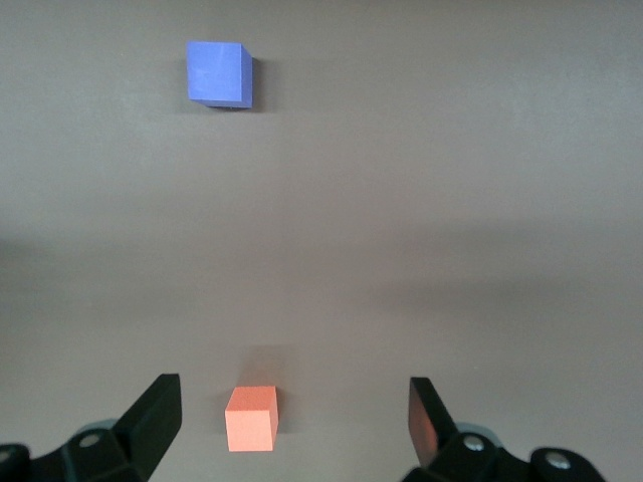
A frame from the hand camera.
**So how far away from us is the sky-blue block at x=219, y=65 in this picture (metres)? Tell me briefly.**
0.415m from the camera.

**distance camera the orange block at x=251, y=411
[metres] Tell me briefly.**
Looks like 0.516m.

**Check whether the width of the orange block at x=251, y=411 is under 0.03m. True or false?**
false

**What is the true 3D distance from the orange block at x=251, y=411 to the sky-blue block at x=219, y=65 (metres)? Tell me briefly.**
Around 0.427m.

